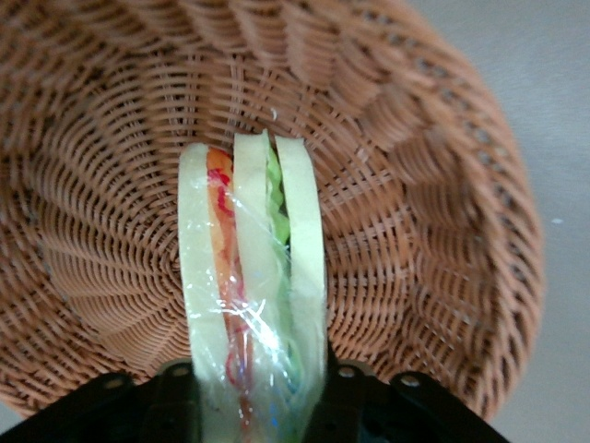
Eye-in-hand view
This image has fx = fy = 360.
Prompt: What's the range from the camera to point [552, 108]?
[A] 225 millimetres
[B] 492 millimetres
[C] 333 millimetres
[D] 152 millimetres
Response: D

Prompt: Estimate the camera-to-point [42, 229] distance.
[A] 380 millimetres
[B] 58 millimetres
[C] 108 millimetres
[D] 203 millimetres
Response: D

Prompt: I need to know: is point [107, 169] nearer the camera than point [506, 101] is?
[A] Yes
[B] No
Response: B

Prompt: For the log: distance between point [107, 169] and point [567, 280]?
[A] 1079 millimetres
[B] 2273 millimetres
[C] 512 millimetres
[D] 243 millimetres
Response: D

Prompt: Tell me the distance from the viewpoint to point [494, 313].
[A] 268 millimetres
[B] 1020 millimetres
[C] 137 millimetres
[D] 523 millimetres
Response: C

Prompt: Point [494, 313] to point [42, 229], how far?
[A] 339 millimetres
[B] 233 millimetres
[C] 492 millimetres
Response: B

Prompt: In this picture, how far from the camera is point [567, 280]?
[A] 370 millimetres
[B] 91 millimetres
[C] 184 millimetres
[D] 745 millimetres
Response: C

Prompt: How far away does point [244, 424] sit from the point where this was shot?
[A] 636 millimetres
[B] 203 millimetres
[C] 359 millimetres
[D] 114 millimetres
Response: D

